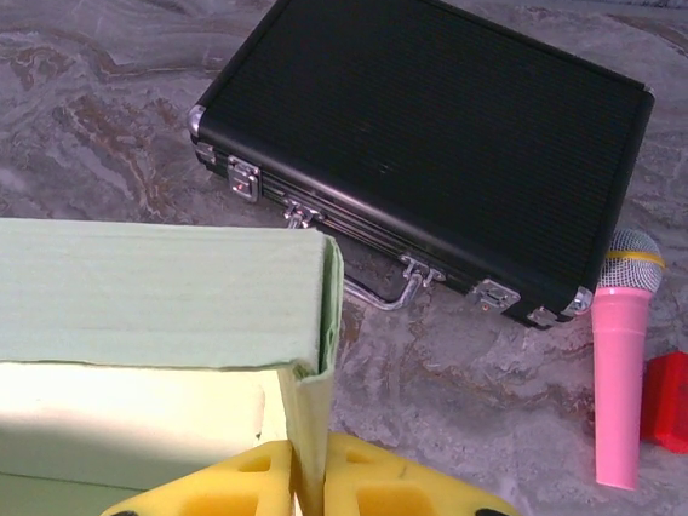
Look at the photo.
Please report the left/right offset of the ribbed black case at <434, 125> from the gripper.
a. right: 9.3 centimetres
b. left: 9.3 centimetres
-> a
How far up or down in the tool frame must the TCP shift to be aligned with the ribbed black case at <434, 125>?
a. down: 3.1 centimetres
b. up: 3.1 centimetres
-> b
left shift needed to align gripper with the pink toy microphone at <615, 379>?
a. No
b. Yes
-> a
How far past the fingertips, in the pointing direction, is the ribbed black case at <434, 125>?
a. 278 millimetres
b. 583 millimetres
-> a
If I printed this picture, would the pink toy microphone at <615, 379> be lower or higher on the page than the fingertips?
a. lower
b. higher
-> b
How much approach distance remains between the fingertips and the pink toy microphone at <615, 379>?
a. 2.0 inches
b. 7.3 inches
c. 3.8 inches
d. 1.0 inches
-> b
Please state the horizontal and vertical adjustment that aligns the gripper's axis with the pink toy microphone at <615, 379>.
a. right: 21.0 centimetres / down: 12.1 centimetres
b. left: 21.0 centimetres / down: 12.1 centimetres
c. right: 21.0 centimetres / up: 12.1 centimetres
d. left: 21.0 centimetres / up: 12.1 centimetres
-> a
